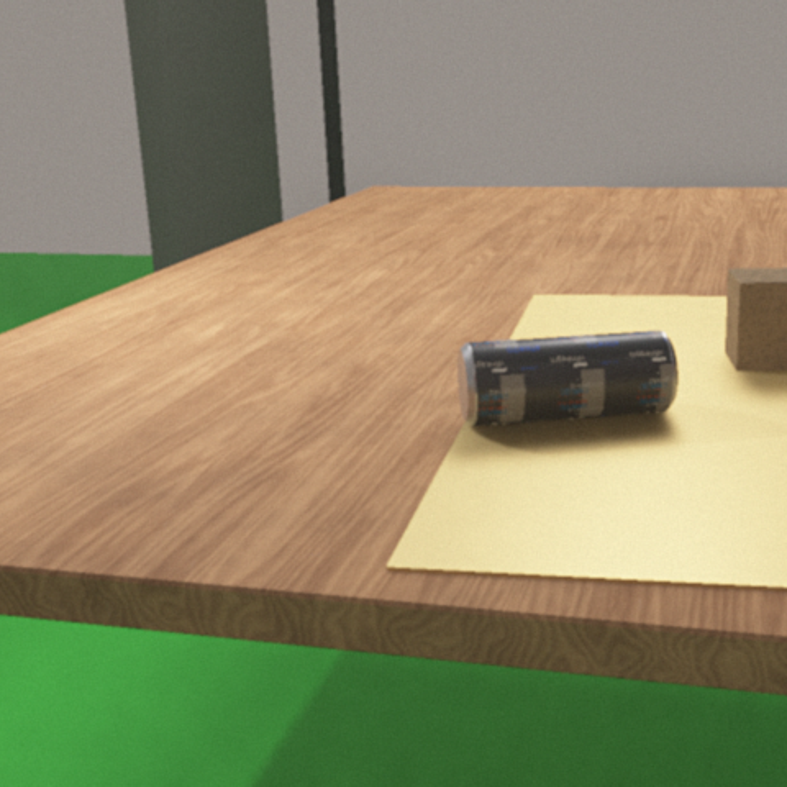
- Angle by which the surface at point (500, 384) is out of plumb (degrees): 14
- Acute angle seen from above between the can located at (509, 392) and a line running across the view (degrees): 5
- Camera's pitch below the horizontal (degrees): 17
